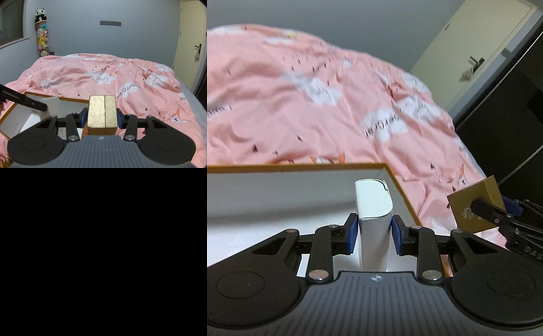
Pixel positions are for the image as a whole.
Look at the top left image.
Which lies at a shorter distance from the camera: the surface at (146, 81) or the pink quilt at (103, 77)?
Should be the surface at (146, 81).
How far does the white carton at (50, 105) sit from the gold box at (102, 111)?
Best guess: 5.8 inches.
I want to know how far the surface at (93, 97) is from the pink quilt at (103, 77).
roughly 22.8 inches
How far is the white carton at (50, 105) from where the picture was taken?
That's 8.0 inches.
